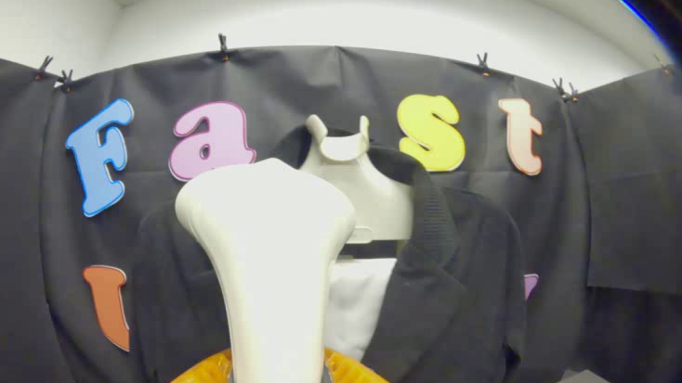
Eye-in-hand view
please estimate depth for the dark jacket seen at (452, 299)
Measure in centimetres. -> About 24.0 cm.
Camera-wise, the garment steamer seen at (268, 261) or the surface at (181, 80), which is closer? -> The garment steamer seen at (268, 261).
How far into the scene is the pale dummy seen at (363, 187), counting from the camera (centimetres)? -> About 27.9 cm.
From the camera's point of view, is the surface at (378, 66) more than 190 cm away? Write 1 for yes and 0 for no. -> 0
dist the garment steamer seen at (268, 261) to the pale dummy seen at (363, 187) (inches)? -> About 7.0 in.
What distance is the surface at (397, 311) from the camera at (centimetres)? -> About 22.7 cm.
